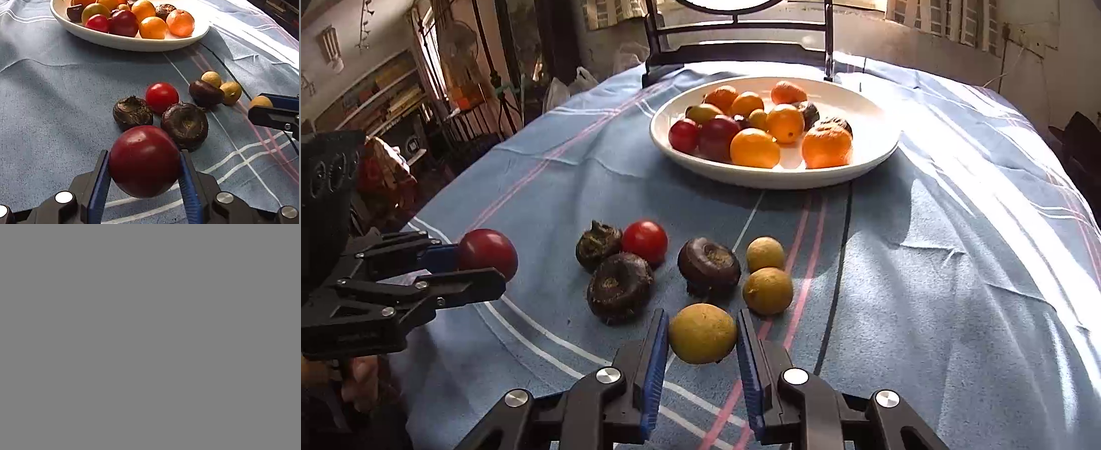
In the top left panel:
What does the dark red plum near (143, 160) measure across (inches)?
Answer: 1.4 inches
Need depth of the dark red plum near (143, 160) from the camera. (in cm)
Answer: 9.9 centimeters
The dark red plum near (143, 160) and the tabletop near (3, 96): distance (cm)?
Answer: 17.2 centimeters
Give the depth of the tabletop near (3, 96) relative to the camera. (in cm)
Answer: 19.0 centimeters
